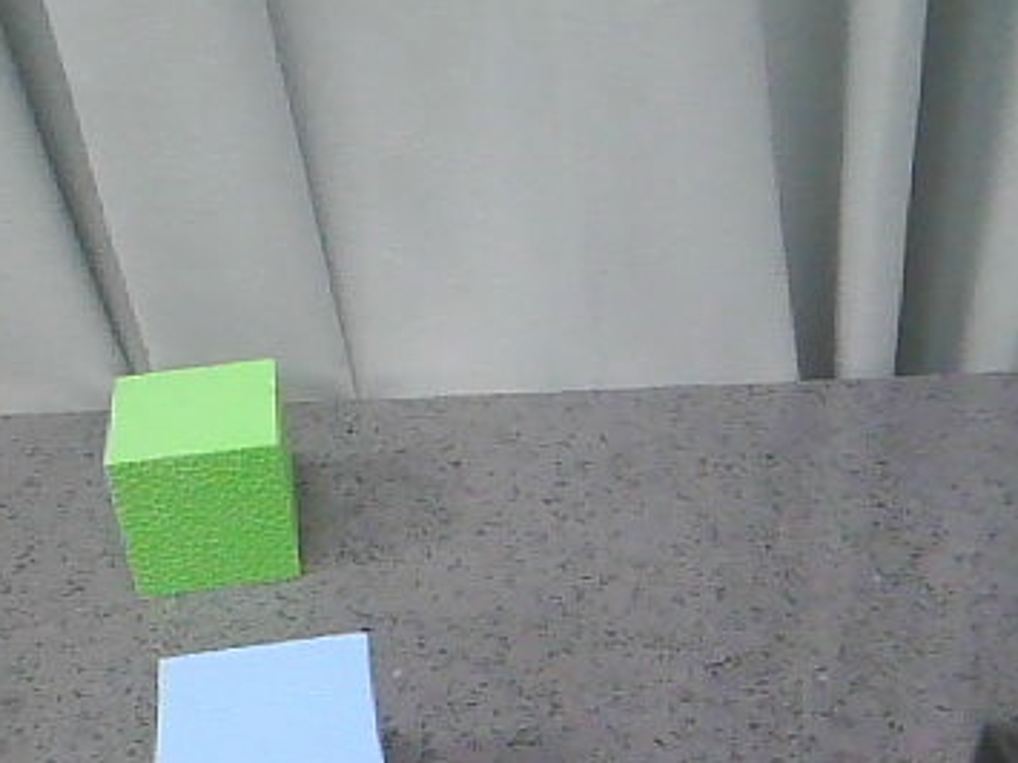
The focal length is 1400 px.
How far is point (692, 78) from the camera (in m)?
0.54
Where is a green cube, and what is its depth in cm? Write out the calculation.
Position in the image: (199, 460)
Edge pixels: (187, 368), (214, 587)
Apparent span = √((214 - 187)² + (587 - 368)²) = 221 px
Physical span ≈ 8.3 cm
Depth = focal length × physical span / apparent span = 1400 × 8.3 / 221 = 52.6 cm
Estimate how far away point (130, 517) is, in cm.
49.9
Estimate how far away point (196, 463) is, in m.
0.49
